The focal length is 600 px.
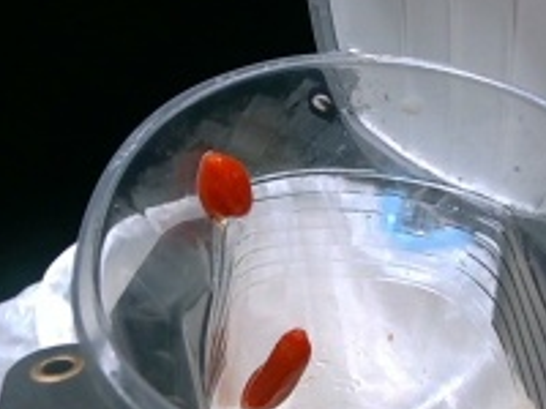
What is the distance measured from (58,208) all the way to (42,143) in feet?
0.46

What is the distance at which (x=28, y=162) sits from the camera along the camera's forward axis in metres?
1.13

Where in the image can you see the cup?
(389, 304)

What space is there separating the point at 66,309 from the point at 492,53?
8.56 inches

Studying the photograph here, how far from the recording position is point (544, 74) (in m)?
0.24

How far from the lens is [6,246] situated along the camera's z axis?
119.5 cm

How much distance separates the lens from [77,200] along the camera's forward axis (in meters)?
1.19

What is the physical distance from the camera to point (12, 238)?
3.909ft

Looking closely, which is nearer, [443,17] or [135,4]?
[443,17]

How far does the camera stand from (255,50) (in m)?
1.15

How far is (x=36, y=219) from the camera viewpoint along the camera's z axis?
1.19 m

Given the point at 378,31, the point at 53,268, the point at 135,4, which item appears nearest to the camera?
the point at 53,268

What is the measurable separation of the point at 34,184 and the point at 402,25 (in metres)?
0.99

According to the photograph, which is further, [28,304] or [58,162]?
[58,162]

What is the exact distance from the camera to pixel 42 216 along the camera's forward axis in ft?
3.90

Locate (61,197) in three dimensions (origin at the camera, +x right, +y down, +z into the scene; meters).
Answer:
(-0.409, -0.012, 1.181)

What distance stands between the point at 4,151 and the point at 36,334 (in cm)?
95.1

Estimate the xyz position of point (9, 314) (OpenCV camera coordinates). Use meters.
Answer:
(-0.116, 0.049, 0.268)
